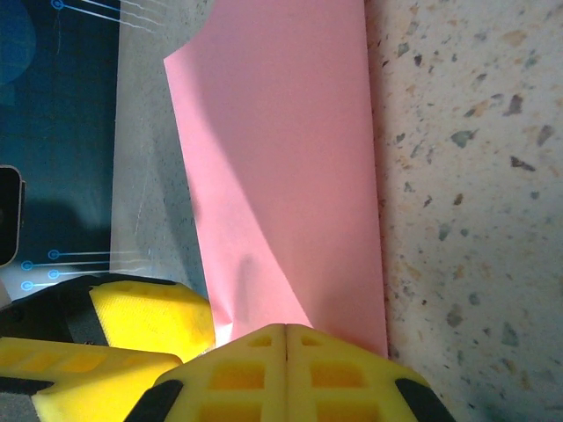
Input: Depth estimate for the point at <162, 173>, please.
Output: approx. 10.9 inches
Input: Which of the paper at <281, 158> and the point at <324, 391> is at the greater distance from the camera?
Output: the paper at <281, 158>
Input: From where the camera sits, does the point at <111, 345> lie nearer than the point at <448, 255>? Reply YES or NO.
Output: NO
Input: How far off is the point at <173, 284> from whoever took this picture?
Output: approx. 6.9 inches
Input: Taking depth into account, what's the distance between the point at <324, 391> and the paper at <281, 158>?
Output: approx. 2.7 inches
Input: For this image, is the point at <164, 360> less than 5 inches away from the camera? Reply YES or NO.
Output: YES
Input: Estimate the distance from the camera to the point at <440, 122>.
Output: approx. 2.7 inches
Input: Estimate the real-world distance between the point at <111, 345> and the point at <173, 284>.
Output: approx. 1.5 inches
